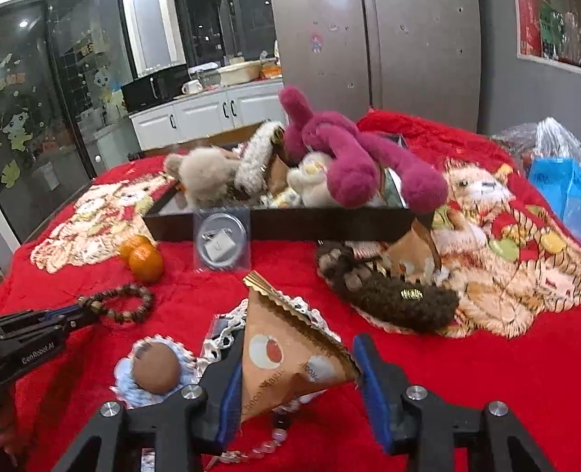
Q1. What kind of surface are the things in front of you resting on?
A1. They are on a table covered with a red cloth that has a cream-coloured festive pattern.

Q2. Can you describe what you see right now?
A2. My gripper is holding a pyramid-shaped brown packet above a cloth-covered table with two small orange fruits, a beaded loop and a dark tray full of plush toys, with white cabinets and a grey fridge-like unit behind.

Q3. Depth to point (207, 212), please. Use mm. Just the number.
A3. 278

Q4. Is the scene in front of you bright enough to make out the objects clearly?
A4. Yes, the scene is well lit and the objects are easy to make out.

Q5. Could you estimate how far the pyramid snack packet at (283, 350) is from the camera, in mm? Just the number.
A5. 91

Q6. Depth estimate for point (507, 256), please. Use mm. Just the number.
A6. 215

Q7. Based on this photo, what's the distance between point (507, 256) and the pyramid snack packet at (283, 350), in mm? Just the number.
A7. 248

